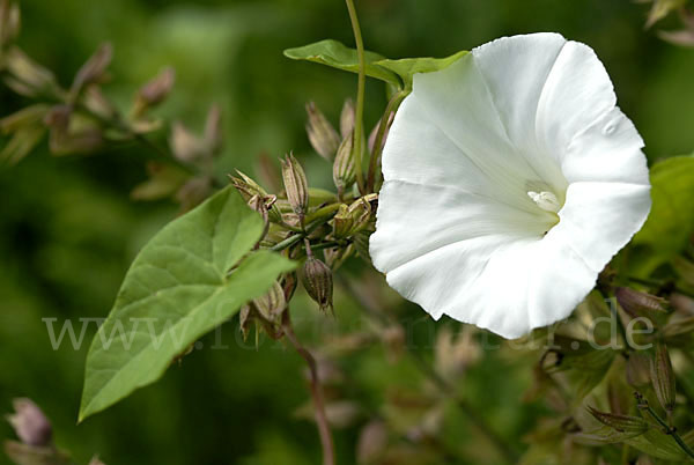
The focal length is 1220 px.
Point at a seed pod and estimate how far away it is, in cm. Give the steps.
Position in the image: (663, 377)
Edges: (658, 342), (669, 412)
Apparent size = sqrt((669 - 658)**2 + (412 - 342)**2) = 71 px
True size ~ 1.2 cm
Distance = focal length * true size / apparent size = 1220 * 1.2 / 71 = 20.6 cm
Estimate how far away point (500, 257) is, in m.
0.205
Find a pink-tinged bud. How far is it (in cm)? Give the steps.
Position in the image: (295, 185)
Edges: (289, 154), (302, 222)
Apparent size = sqrt((302 - 289)**2 + (222 - 154)**2) = 69 px
True size ~ 1.2 cm
Distance = focal length * true size / apparent size = 1220 * 1.2 / 69 = 21.2 cm
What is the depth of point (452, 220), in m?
0.212
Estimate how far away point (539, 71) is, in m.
0.208
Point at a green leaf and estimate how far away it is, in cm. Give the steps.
Position in the image: (177, 295)
Edges: (80, 420), (253, 212)
Apparent size = sqrt((253 - 80)**2 + (420 - 212)**2) = 271 px
True size ~ 4.4 cm
Distance = focal length * true size / apparent size = 1220 * 4.4 / 271 = 19.8 cm
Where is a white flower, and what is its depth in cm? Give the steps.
Position in the image: (509, 184)
Edges: (437, 318), (578, 43)
Apparent size = sqrt((578 - 437)**2 + (318 - 43)**2) = 309 px
True size ~ 5.3 cm
Distance = focal length * true size / apparent size = 1220 * 5.3 / 309 = 20.9 cm
